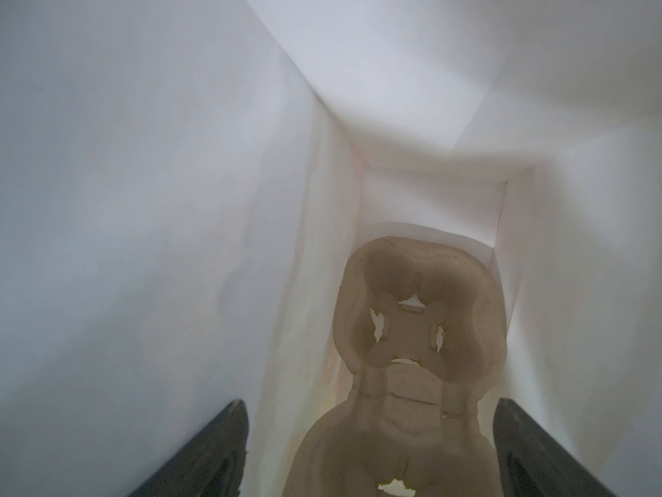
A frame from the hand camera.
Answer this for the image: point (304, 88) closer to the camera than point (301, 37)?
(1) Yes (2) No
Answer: 2
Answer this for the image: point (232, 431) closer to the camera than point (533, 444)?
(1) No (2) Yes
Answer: 1
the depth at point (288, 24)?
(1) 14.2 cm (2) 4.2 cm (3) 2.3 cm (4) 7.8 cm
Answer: 4
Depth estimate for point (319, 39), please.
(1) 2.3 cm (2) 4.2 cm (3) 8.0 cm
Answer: 3
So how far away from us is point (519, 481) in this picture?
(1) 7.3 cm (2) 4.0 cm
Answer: 1
